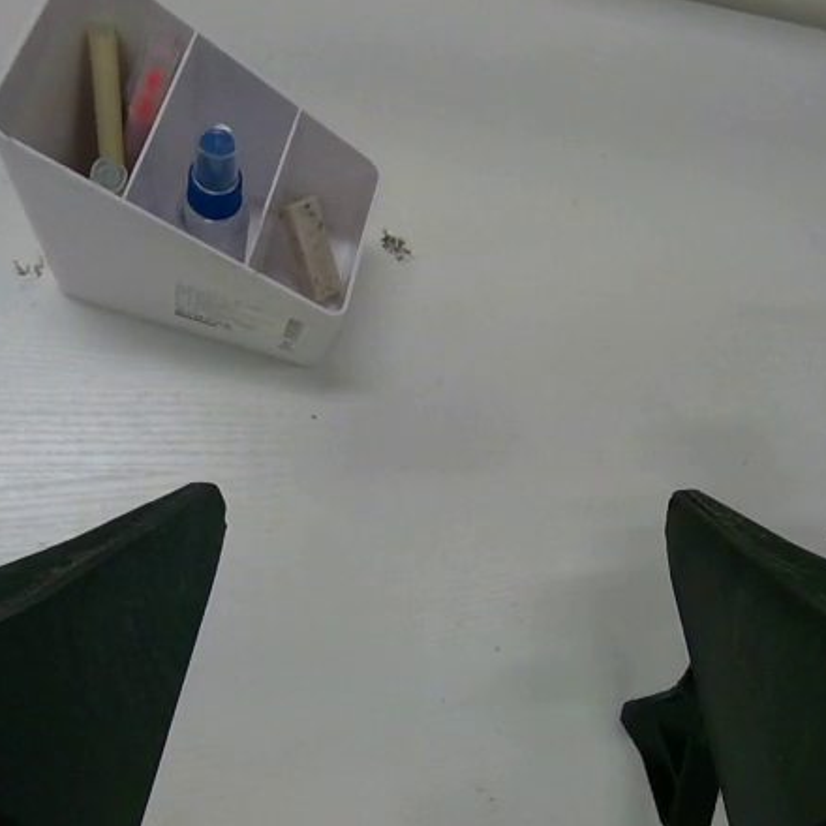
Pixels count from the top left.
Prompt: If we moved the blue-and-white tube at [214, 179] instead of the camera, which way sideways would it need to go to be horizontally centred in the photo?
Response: right

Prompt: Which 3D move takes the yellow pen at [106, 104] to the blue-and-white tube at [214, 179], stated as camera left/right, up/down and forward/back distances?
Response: right by 5.9 centimetres, down by 4.3 centimetres, back by 2.7 centimetres

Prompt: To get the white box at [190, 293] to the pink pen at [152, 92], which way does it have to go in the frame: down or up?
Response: up

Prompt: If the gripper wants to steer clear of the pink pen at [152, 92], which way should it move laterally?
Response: right

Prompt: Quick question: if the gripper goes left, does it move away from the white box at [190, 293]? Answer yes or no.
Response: no

